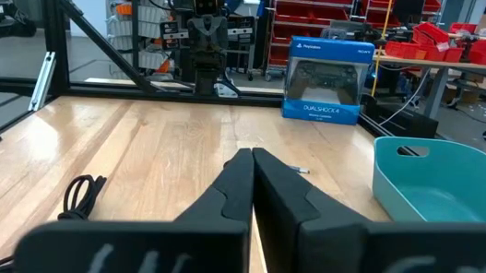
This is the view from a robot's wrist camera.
**Would you mind estimating how wide the blue controller box is? Give it in centimetres. Number only.**
16.3

**Which is the far one, the teal bin or the blue controller box?**
blue controller box

